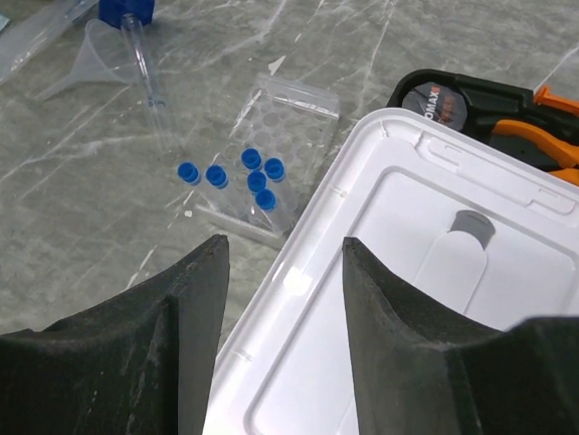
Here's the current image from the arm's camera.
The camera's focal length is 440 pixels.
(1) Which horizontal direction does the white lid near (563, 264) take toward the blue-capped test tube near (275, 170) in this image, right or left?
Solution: left
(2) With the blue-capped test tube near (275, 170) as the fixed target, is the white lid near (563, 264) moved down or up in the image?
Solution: up
